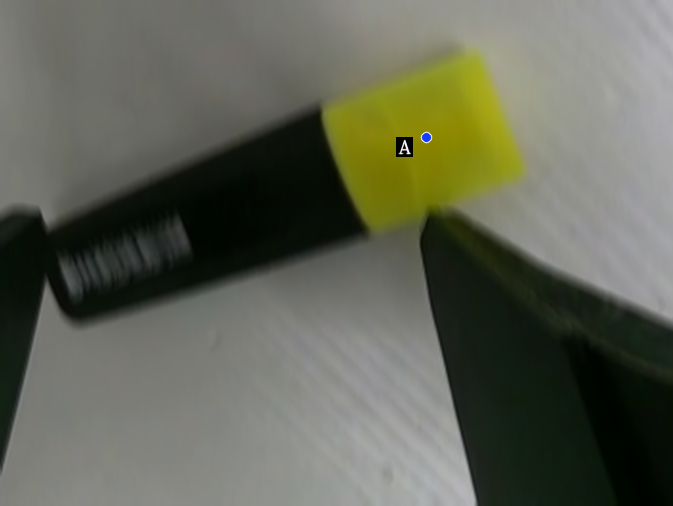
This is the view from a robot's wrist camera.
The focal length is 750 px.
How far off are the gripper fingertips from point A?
Straight-line range from the fingertips to point A: 4.2 cm.
